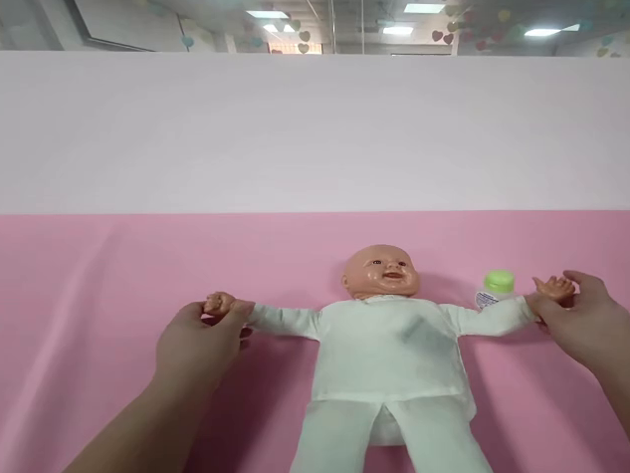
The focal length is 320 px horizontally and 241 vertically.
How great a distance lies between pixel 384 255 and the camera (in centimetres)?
45.9

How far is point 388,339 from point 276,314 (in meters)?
0.16

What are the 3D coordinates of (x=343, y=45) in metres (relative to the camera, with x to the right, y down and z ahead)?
(0.665, -5.781, 7.041)

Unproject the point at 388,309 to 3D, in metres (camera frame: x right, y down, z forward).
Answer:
(0.099, 0.127, 0.410)

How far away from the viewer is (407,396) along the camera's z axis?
300mm

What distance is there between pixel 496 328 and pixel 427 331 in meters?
0.10

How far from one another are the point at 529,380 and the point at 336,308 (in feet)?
0.87

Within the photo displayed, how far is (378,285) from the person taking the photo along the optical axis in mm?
427

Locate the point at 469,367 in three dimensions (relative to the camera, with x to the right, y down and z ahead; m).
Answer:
(0.197, 0.223, 0.382)

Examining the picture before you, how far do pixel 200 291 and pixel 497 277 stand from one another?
497 mm

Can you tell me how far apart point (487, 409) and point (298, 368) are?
231mm

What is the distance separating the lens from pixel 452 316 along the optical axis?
0.41 m

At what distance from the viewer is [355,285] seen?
455mm

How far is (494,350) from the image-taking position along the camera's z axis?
1.280ft

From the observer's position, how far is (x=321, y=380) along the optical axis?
35.3cm

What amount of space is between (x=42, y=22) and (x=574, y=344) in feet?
9.49

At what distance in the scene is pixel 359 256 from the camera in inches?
19.23

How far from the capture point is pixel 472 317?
0.39m
